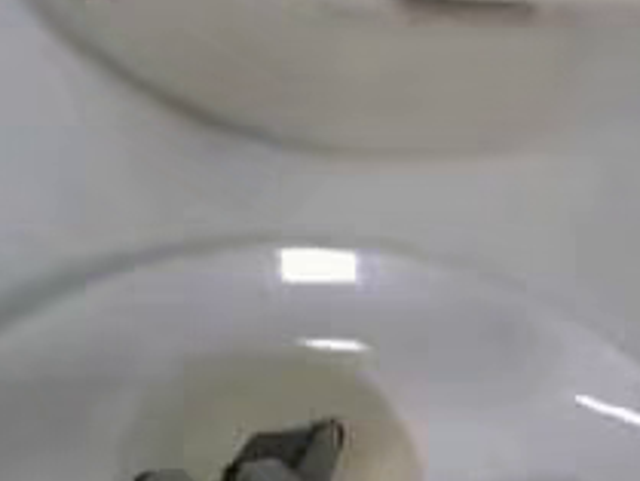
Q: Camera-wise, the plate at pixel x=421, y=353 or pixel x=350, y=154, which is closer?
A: plate at pixel x=421, y=353
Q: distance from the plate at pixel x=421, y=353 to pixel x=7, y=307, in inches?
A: 5.4
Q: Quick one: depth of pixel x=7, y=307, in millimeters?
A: 346
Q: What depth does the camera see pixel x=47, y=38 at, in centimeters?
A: 41.8
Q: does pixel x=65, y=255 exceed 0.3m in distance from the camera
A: yep
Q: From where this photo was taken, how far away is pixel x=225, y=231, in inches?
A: 15.1
